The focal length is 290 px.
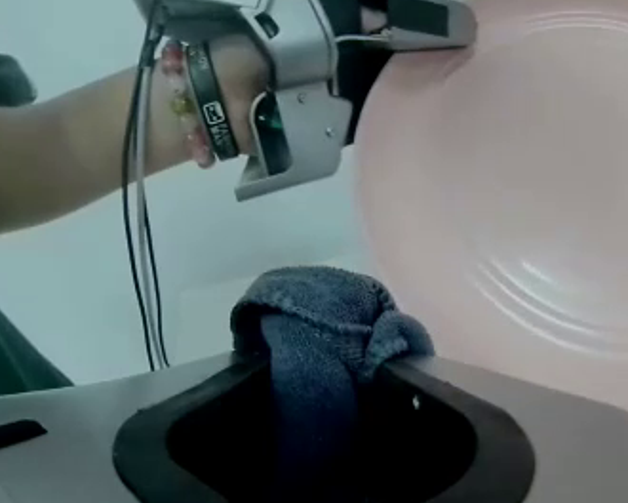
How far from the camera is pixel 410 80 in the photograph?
0.476 ft

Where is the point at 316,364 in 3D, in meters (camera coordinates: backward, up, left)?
(-0.095, -0.038, -0.001)

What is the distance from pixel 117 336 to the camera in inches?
25.15

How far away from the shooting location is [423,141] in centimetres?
15.2

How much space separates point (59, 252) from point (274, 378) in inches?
27.47

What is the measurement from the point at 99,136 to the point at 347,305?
0.144m

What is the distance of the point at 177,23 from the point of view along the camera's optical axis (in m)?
0.111

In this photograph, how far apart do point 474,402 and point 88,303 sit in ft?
2.562

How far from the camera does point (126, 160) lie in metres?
0.129

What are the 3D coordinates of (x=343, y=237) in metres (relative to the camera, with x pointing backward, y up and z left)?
(-0.623, 0.030, -0.064)

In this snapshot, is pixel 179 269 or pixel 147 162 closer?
pixel 147 162

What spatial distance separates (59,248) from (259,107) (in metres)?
0.663

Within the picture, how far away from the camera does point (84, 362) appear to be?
66.0 cm

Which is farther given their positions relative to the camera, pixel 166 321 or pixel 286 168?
pixel 166 321

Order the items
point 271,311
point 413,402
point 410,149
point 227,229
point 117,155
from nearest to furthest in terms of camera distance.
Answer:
point 413,402 → point 271,311 → point 117,155 → point 410,149 → point 227,229

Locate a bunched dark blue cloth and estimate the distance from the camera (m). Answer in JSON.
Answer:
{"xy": [318, 307], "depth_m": 0.099}

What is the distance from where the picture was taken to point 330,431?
0.302ft

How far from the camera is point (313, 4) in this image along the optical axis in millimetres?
96

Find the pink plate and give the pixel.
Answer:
(600,201)
